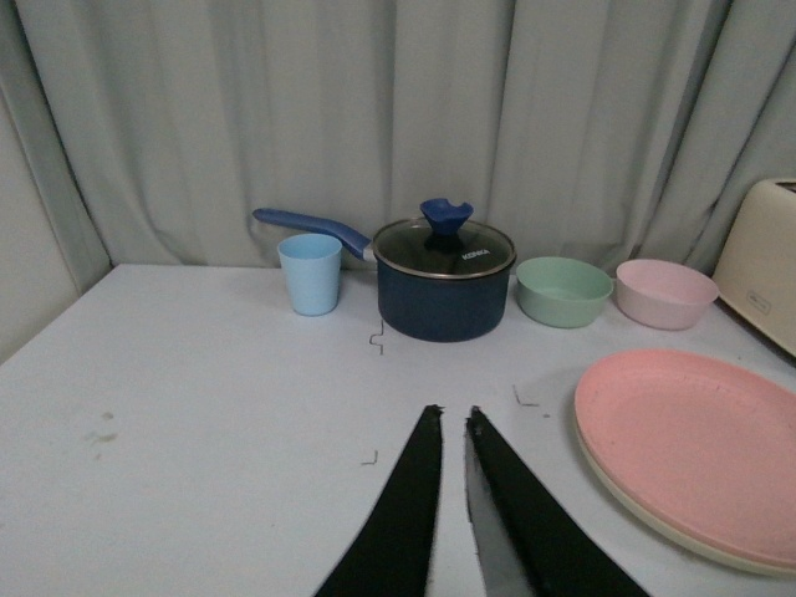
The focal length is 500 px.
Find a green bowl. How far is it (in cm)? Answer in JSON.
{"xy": [551, 299], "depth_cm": 58.4}
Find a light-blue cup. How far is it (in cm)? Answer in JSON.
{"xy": [307, 255], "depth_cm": 63.1}
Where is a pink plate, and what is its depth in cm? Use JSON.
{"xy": [689, 435], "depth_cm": 43.8}
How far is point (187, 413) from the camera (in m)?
0.473
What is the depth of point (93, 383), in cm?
50.9
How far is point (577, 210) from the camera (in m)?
0.651
